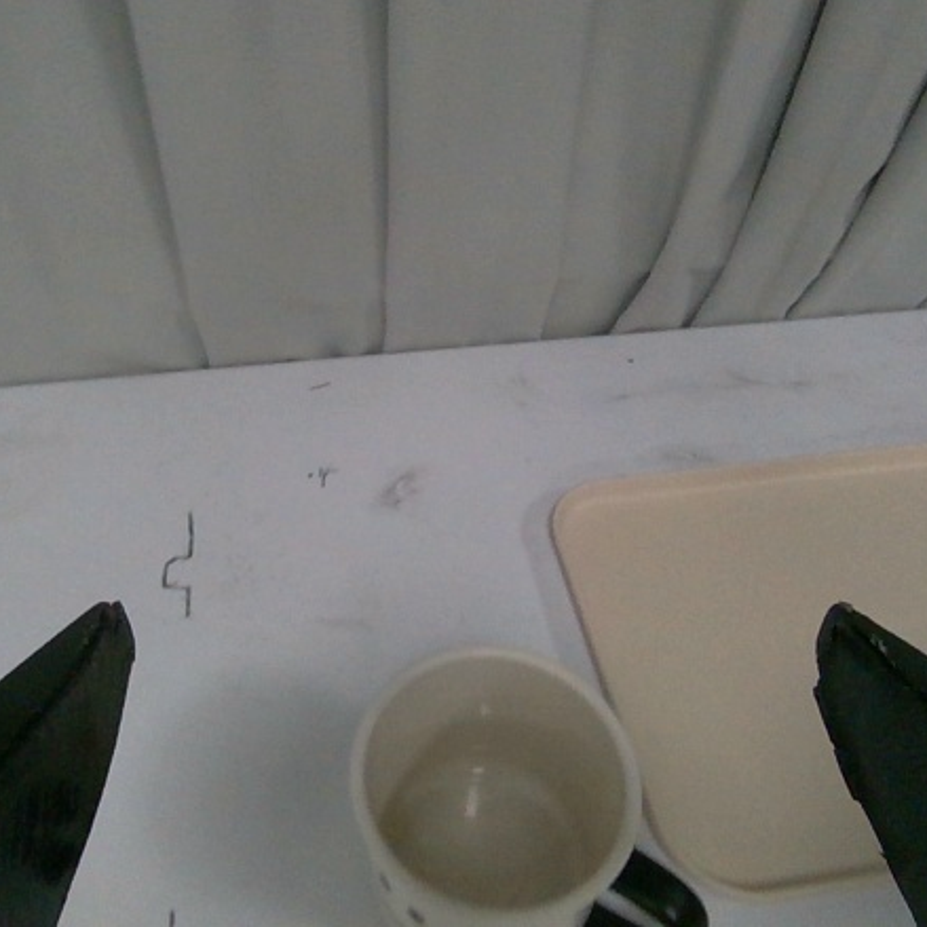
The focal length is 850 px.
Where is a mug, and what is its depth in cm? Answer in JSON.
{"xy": [495, 784], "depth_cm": 35.9}
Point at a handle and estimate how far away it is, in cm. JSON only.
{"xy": [645, 883], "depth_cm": 26.3}
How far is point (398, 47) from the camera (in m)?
0.404
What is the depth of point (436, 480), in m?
0.495
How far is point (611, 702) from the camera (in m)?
0.380
